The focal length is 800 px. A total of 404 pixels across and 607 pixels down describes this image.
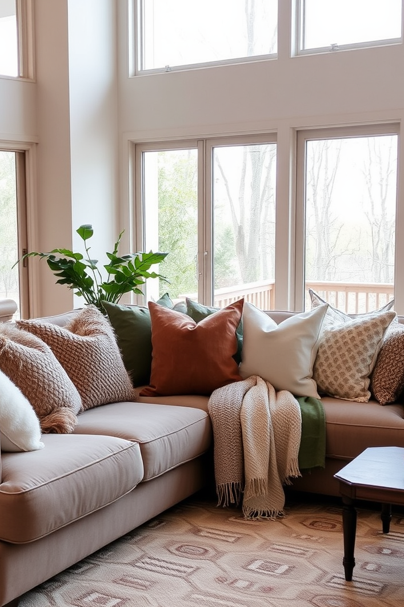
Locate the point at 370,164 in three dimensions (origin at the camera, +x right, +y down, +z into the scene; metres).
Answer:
(1.19, -0.98, 5.69)

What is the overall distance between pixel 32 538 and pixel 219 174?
14.1 feet

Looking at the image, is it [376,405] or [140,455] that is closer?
[140,455]

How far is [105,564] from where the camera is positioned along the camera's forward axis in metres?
3.04

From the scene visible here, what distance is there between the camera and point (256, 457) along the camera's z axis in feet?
11.8

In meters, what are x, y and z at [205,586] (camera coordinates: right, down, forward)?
(0.01, 1.01, 2.85)

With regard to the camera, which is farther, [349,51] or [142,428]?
[349,51]

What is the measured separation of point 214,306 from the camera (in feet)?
21.5

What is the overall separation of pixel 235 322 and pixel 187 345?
0.31 m

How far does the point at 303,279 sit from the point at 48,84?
254cm

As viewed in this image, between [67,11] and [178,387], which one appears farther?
[67,11]

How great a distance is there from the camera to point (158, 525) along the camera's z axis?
347 cm

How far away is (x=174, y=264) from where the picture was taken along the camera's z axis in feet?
21.8

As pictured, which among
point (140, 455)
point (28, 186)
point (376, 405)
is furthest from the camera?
point (28, 186)

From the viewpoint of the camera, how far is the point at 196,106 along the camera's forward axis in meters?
6.31

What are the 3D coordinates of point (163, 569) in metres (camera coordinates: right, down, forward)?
(-0.15, 1.00, 2.99)

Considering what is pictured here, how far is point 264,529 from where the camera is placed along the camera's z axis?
11.3 ft

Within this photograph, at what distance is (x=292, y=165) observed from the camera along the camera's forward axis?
19.5 feet

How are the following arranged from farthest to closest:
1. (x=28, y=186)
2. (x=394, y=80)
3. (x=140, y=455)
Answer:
1. (x=28, y=186)
2. (x=394, y=80)
3. (x=140, y=455)

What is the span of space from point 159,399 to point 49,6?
3.73m

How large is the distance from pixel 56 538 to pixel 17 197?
4.18 metres

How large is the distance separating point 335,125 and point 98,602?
3985 millimetres

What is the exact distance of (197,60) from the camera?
254 inches
